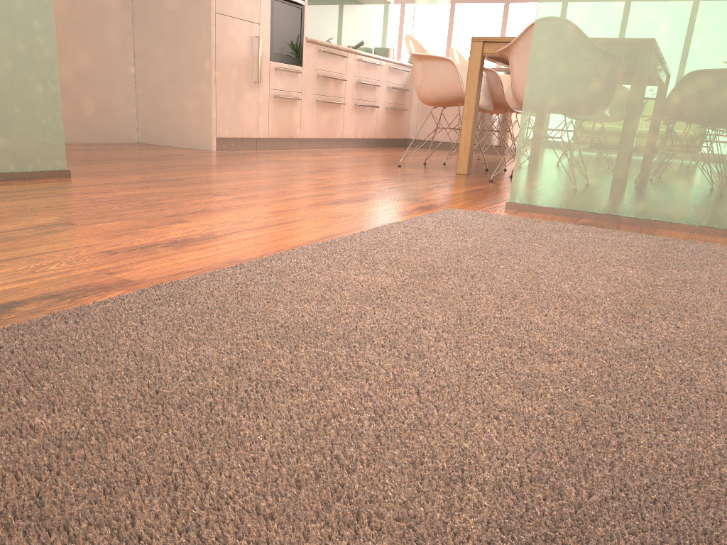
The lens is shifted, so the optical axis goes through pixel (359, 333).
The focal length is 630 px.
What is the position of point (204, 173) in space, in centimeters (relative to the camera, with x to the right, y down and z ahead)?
(-74, -77, 301)

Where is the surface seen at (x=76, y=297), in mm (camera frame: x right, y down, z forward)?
(-465, -59, 1031)

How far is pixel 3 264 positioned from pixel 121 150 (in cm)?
311

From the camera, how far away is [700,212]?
7.27 ft

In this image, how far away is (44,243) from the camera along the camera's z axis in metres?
1.38

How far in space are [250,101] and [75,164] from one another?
6.83 feet

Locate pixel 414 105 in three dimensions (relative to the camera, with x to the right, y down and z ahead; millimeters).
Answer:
(652, -2648, 7276)

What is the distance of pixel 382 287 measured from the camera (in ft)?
3.75

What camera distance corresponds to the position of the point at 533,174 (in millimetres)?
2445

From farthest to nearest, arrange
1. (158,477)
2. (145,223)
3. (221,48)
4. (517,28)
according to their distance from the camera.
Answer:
1. (517,28)
2. (221,48)
3. (145,223)
4. (158,477)

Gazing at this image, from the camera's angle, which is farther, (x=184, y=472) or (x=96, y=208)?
(x=96, y=208)

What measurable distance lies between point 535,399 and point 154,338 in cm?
49

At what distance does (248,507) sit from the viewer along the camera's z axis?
483mm

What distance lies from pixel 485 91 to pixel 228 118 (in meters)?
1.86

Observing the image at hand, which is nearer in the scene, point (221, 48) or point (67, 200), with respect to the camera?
point (67, 200)

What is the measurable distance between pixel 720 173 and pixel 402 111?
5.40m

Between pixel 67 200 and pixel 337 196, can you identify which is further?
pixel 337 196

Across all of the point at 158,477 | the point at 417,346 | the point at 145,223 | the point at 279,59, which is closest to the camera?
the point at 158,477

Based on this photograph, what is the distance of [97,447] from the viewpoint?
21.9 inches

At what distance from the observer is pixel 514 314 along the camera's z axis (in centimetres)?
103

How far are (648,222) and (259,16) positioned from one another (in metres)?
3.52

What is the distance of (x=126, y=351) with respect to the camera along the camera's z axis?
778mm

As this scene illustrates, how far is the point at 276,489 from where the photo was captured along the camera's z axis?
20.4 inches
